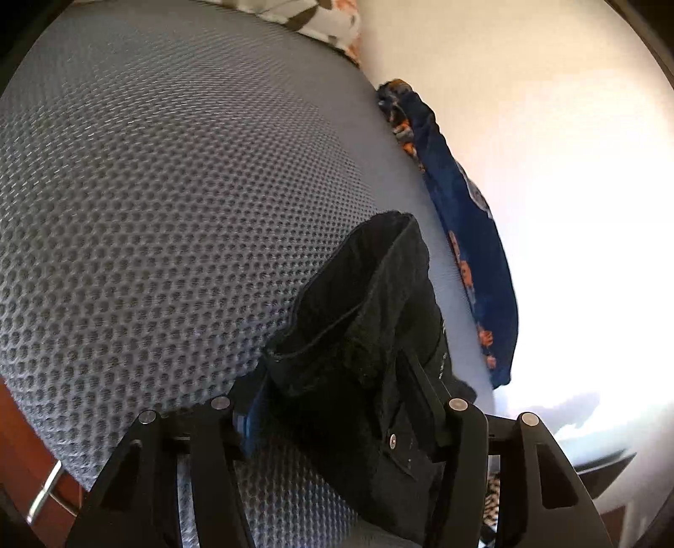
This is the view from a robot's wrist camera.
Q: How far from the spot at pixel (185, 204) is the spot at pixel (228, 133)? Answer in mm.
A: 60
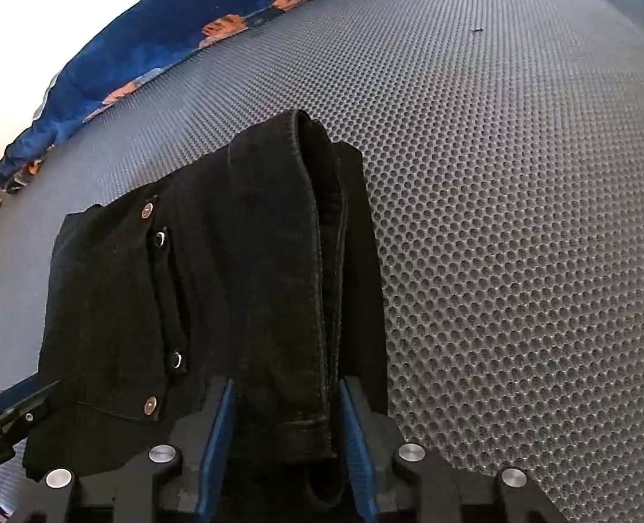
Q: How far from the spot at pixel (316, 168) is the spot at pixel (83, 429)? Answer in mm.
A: 203
